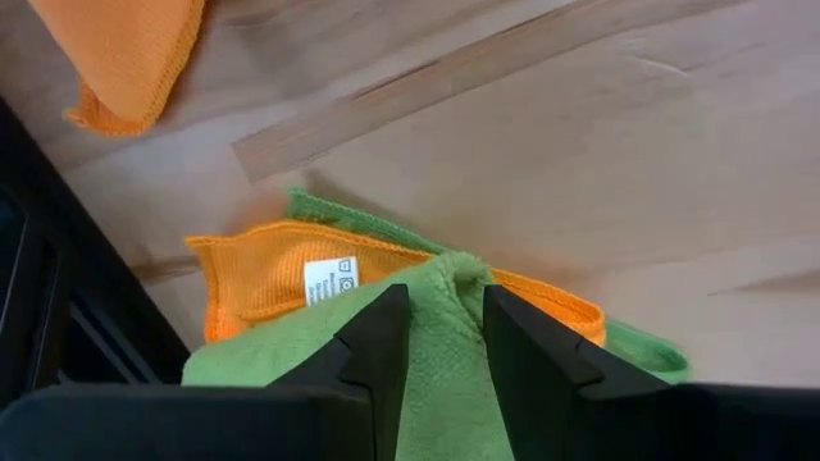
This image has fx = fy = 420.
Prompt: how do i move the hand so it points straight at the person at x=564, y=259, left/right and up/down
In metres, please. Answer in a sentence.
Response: No person in view, so I can't say.

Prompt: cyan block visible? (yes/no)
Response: No

